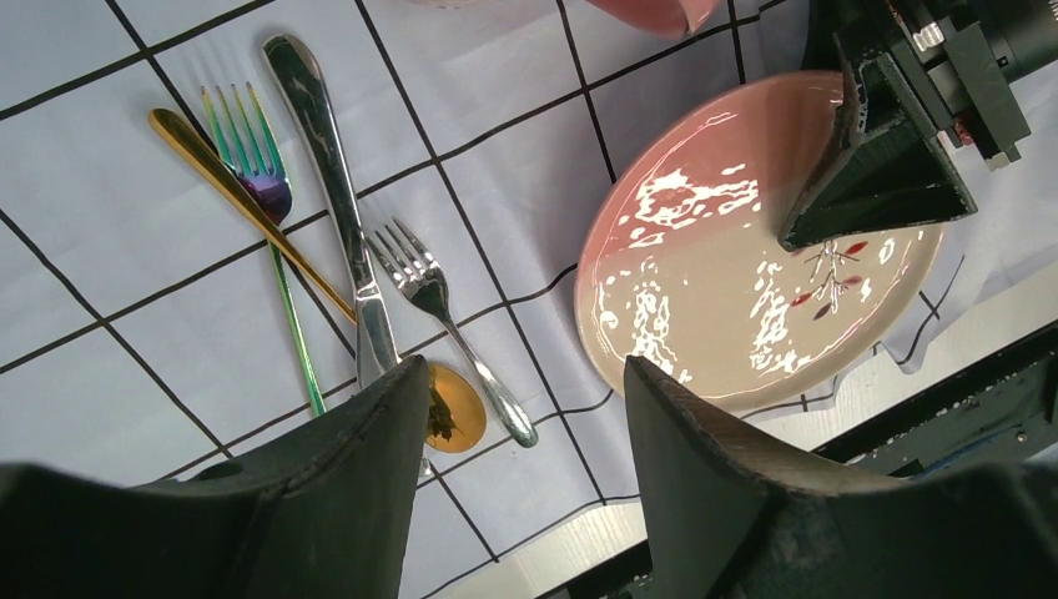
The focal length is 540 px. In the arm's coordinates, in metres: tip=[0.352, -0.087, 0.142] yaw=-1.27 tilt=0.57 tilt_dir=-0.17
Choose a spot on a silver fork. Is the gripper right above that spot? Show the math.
Silver fork: pixel (417, 275)
Going straight down, the gripper lands at: (453, 243)
Offset right in the image ≈ -0.019 m
Offset up in the image ≈ -0.015 m
Image right, in the arm's axes = (cos(yaw), sin(yaw)) = (cos(-1.27), sin(-1.27)) = (0.296, -0.955)
Image up, in the arm's axes = (-sin(yaw), cos(yaw)) = (0.955, 0.296)
Move = offset right × image right + offset up × image up = -0.019 × (0.296, -0.955) + (-0.015) × (0.955, 0.296) = (-0.020, 0.014) m
Target = tip + move = (0.352, -0.087) + (-0.020, 0.014) = (0.332, -0.073) m
Distance to move = √((-0.020)² + 0.014²) = 0.024 m
Lined up (within 0.02 m)? 0.024 ≥ 0.02, so no
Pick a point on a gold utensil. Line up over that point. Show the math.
Gold utensil: pixel (170, 127)
Going straight down, the gripper lands at: (453, 243)
Offset right in the image ≈ -0.112 m
Offset up in the image ≈ 0.058 m
Image right, in the arm's axes = (cos(yaw), sin(yaw)) = (cos(-1.27), sin(-1.27)) = (0.296, -0.955)
Image up, in the arm's axes = (-sin(yaw), cos(yaw)) = (0.955, 0.296)
Move = offset right × image right + offset up × image up = -0.112 × (0.296, -0.955) + 0.058 × (0.955, 0.296) = (0.022, 0.124) m
Target = tip + move = (0.352, -0.087) + (0.022, 0.124) = (0.374, 0.037) m
Distance to move = √(0.022² + 0.124²) = 0.126 m
Lined up before the move (within 0.02 m)? 0.126 ≥ 0.02, so no
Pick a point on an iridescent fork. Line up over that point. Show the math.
Iridescent fork: pixel (262, 174)
Going straight down, the gripper lands at: (453, 243)
Offset right in the image ≈ -0.081 m
Offset up in the image ≈ 0.038 m
Image right, in the arm's axes = (cos(yaw), sin(yaw)) = (cos(-1.27), sin(-1.27)) = (0.296, -0.955)
Image up, in the arm's axes = (-sin(yaw), cos(yaw)) = (0.955, 0.296)
Move = offset right × image right + offset up × image up = -0.081 × (0.296, -0.955) + 0.038 × (0.955, 0.296) = (0.012, 0.089) m
Target = tip + move = (0.352, -0.087) + (0.012, 0.089) = (0.364, 0.002) m
Distance to move = √(0.012² + 0.089²) = 0.090 m
Lined up before the move (within 0.02 m)? 0.090 ≥ 0.02, so no
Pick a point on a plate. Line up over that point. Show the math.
Plate: pixel (751, 317)
Going straight down, the gripper lands at: (453, 243)
Offset right in the image ≈ 0.189 m
Offset up in the image ≈ -0.065 m
Image right, in the arm's axes = (cos(yaw), sin(yaw)) = (cos(-1.27), sin(-1.27)) = (0.296, -0.955)
Image up, in the arm's axes = (-sin(yaw), cos(yaw)) = (0.955, 0.296)
Move = offset right × image right + offset up × image up = 0.189 × (0.296, -0.955) + (-0.065) × (0.955, 0.296) = (-0.006, -0.200) m
Target = tip + move = (0.352, -0.087) + (-0.006, -0.200) = (0.346, -0.287) m
Distance to move = √((-0.006)² + (-0.200)²) = 0.200 m
Lined up before the move (within 0.02 m)? 0.200 ≥ 0.02, so no
